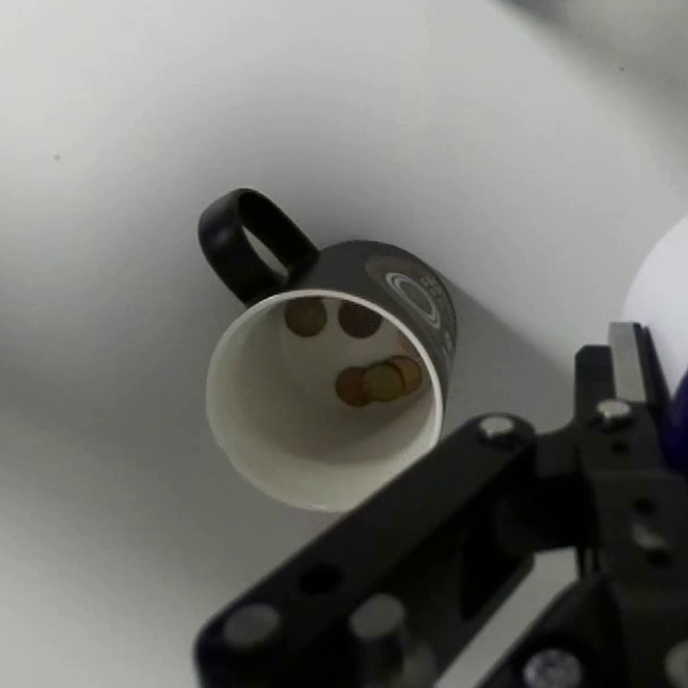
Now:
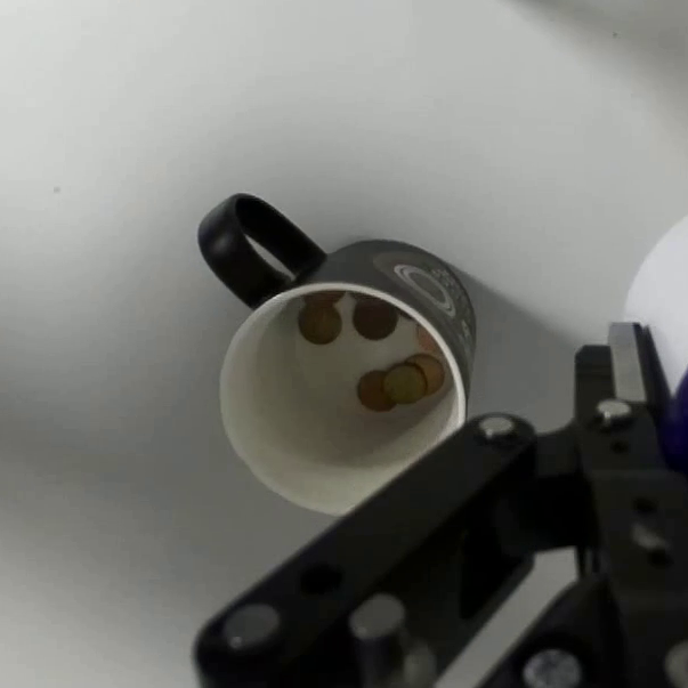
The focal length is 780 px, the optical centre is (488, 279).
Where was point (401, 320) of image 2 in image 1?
[385, 324]
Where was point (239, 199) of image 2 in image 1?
[242, 193]
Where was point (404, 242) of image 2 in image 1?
[396, 246]
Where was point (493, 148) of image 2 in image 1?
[492, 165]
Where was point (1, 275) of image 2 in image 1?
out of view
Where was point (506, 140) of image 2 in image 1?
[505, 158]
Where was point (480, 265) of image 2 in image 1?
[468, 275]
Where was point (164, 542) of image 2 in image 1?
[132, 513]
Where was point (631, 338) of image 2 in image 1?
on the gripper
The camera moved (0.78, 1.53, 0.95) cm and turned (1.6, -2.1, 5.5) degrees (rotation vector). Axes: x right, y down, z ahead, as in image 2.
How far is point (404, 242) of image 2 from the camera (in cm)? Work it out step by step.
Same point in image 1: (396, 246)
Lens distortion: small
With the camera's turn undone = (396, 246) rotated by (-1.6, 2.1, -5.5) degrees = (423, 275)
Shift in y = 275 - 242 = 33 px
Pixels from centre = 275 - 279 = -4 px
Depth = (focal length * move down - pixels from centre * move ahead) / shift = (780 * 1.53 - (-4) * 0.95) / 33 = (1193.4 - (-3.8)) / 33 = 1197.2 / 33 = 36.3 cm
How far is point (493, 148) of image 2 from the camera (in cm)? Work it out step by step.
Same point in image 1: (492, 165)
Lens distortion: small
With the camera's turn undone = (492, 165) rotated by (-1.6, 2.1, -5.5) degrees = (511, 186)
Shift in y = 186 - 148 = 38 px
Pixels from centre = 186 - 279 = -93 px
Depth = (focal length * move down - pixels from centre * move ahead) / shift = (780 * 1.53 - (-93) * 0.95) / 38 = (1193.4 - (-88.35)) / 38 = 1281.75 / 38 = 33.7 cm
